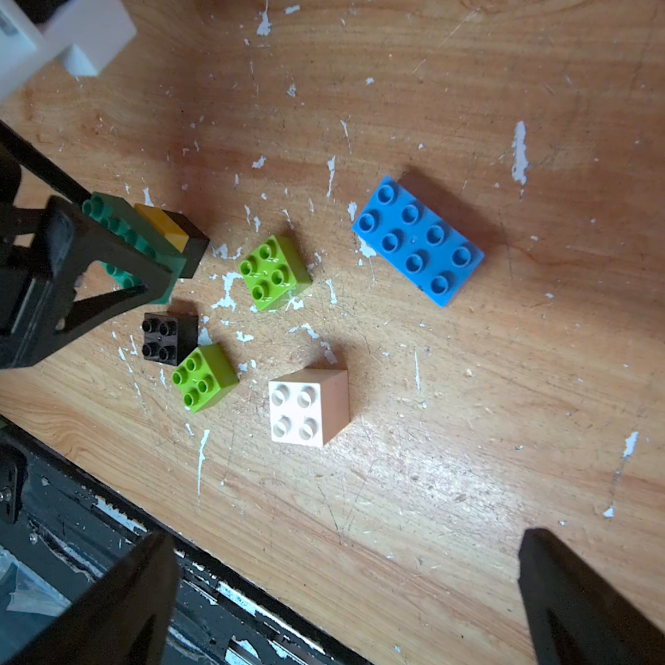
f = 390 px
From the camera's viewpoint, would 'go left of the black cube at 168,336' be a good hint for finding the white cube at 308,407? no
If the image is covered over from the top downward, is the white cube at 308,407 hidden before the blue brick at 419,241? no
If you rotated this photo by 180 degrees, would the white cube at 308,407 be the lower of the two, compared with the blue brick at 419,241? no
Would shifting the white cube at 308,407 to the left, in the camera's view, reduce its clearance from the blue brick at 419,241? no
